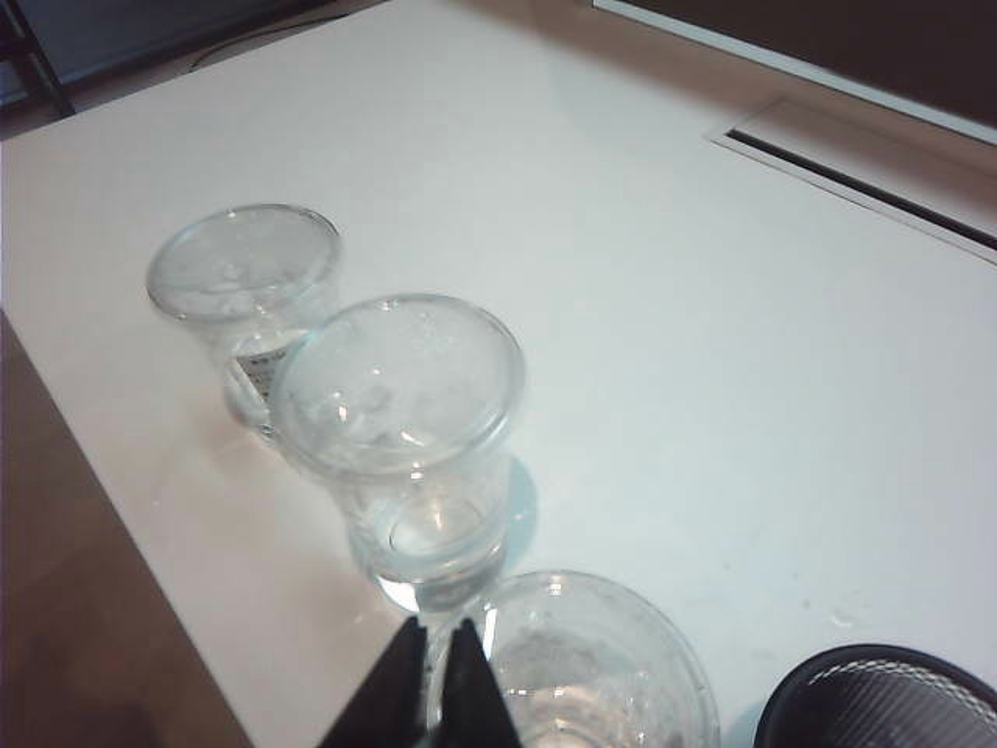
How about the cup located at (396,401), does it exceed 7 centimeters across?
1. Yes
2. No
1
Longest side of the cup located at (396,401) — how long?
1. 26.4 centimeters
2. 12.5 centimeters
2
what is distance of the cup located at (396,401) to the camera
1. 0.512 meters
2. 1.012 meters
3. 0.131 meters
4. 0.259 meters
4
